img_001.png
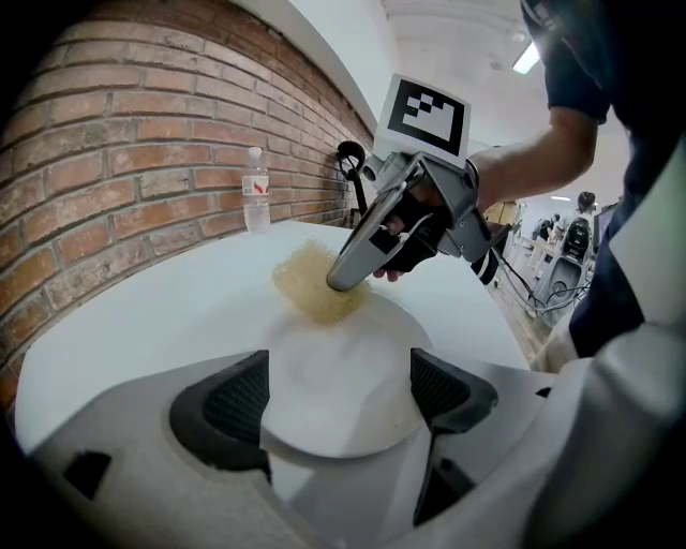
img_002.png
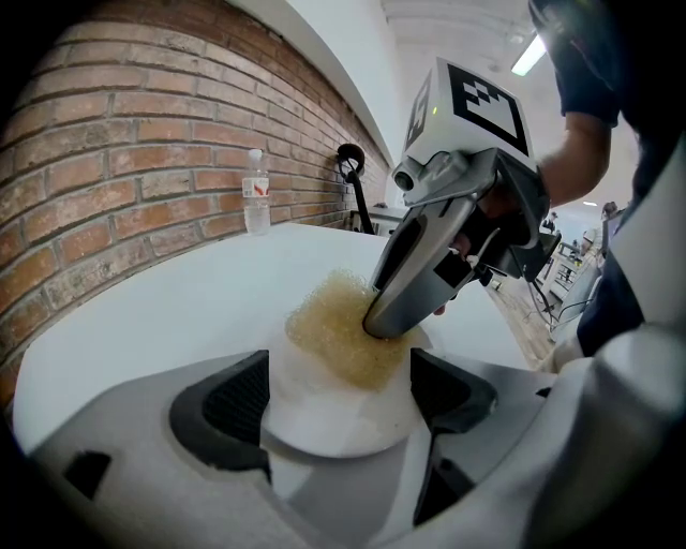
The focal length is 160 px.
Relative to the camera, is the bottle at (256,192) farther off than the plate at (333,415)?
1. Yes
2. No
1
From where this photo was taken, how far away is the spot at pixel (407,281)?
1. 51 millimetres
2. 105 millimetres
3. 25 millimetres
2
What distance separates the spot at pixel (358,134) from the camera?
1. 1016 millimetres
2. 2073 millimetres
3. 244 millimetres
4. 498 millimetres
1
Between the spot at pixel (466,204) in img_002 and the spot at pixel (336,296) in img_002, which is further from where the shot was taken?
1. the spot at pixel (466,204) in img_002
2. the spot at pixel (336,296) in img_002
2
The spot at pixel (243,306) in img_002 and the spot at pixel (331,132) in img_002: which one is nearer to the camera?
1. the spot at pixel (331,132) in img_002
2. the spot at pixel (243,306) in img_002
2
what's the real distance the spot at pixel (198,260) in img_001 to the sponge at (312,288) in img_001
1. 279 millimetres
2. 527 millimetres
1
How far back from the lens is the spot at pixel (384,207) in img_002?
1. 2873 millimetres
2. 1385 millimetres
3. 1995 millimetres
3
